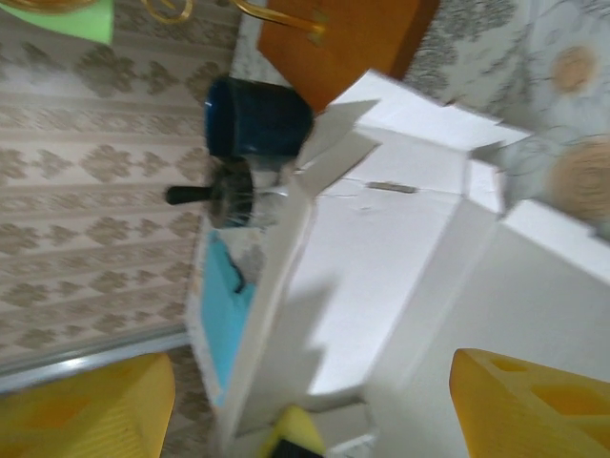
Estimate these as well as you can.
Seen in this image, does the gripper lie right or left of the paper box located at (386,240)?
left
As pictured, is the dark cup located at (261,119) to the left or the right of the gripper fingers?
left
Measured from the dark cup located at (261,119), is the paper box located at (386,240) up or down in the camera frame?
down
To reach the dark cup located at (261,119), which is stationary, would the paper box located at (386,240) move closer to the camera or farther from the camera?
farther
